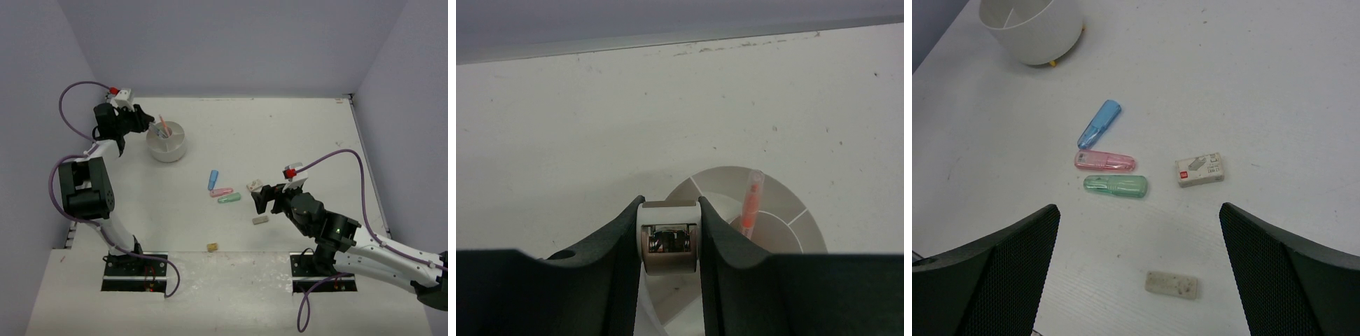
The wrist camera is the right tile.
### What does the speckled eraser at column 1171, row 284 measure lengthwise? In centimetres, please. Answer in JSON.
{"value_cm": 5.5}

### What does the boxed eraser at column 1199, row 170 measure lengthwise? In centimetres, please. Answer in JSON.
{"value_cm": 5.3}

### Before I do anything, I need to know how wide the boxed eraser at column 1199, row 170 is. In centimetres, please. Answer in JSON.
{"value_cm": 3.3}

### How far should the jaws open to grab the speckled eraser at column 1171, row 284? In centimetres, please. Answer in JSON.
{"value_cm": 2.3}

